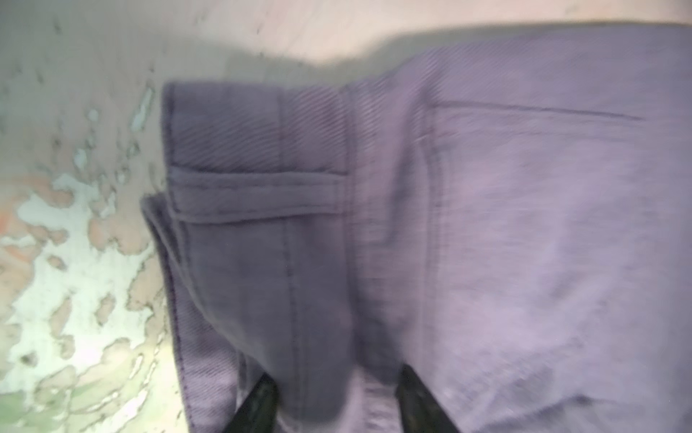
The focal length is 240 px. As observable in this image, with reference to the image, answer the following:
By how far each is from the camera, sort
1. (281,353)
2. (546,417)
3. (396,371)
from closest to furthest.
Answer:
(281,353) → (396,371) → (546,417)

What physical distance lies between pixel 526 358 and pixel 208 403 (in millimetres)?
146

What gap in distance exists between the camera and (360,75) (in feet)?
0.319

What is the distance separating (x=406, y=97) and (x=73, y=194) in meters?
0.128

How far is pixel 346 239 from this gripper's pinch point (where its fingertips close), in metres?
0.047

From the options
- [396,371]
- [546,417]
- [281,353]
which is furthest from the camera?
[546,417]

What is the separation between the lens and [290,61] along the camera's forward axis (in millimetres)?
93

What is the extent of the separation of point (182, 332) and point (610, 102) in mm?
198

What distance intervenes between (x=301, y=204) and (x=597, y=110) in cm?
12.8

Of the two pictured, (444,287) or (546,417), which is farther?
(546,417)

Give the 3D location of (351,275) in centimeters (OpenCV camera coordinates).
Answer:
(0.5, 1.7, 9.9)

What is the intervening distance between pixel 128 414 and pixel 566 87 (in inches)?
9.14

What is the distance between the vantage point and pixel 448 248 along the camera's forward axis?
99mm

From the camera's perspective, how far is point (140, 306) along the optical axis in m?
0.102

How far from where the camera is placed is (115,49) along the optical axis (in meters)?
0.084

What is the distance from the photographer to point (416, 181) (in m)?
0.093

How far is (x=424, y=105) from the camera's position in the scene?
0.089 metres

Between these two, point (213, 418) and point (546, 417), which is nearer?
point (213, 418)

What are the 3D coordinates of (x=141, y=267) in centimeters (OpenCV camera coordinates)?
(-8.1, 1.4, 9.9)

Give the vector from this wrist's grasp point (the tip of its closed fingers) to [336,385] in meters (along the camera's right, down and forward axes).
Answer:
(0.000, 0.007, 0.003)

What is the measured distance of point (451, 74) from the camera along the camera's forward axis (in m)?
0.090

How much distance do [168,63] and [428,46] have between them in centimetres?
10.0

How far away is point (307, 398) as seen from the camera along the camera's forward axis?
9.1 centimetres

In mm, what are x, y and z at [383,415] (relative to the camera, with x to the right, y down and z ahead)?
(20, 77, 108)

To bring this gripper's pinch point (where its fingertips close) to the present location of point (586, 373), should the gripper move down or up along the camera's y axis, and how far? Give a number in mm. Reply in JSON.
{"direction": "down", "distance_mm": 19}

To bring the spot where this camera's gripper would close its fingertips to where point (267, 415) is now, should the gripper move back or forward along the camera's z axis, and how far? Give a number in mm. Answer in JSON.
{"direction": "back", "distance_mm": 19}
